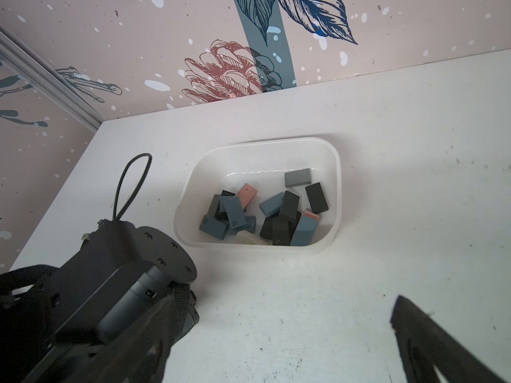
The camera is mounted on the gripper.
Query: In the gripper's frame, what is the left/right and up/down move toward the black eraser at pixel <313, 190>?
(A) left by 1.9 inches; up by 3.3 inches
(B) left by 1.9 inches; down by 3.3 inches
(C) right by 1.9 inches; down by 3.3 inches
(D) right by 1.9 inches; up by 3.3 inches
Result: C
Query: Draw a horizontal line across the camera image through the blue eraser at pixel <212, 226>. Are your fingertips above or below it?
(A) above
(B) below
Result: B
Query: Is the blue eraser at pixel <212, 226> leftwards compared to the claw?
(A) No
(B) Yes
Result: B
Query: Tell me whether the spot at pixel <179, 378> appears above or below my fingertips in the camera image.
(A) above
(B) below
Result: B
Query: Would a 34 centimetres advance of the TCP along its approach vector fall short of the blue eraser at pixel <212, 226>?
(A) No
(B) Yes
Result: A
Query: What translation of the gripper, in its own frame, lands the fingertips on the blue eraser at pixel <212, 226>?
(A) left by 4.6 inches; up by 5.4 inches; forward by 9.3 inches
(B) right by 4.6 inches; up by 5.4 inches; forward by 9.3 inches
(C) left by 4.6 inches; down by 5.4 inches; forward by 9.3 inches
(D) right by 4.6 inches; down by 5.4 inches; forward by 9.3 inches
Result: C
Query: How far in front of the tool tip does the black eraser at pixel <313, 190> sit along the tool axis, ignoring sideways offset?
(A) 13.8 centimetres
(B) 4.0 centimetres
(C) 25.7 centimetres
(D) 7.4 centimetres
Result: C
